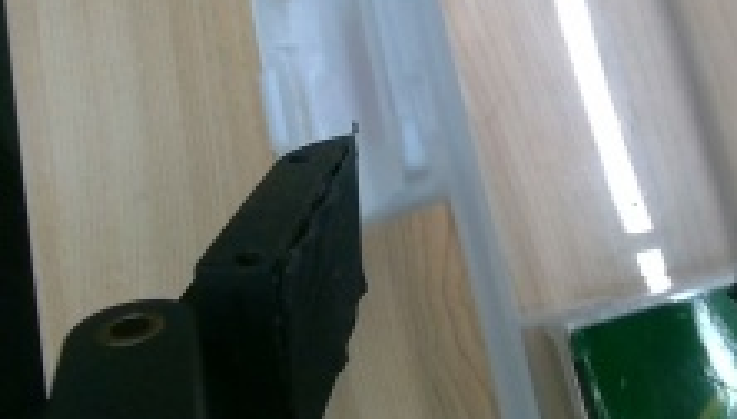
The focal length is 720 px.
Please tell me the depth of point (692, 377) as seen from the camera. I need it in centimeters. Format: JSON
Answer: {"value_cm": 13.4}
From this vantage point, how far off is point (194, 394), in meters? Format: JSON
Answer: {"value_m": 0.063}
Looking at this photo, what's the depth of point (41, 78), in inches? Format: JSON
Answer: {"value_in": 9.7}
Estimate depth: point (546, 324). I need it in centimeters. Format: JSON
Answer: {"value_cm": 21.2}
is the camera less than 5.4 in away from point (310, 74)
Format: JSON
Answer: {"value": false}
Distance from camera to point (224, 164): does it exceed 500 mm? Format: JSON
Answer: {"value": false}
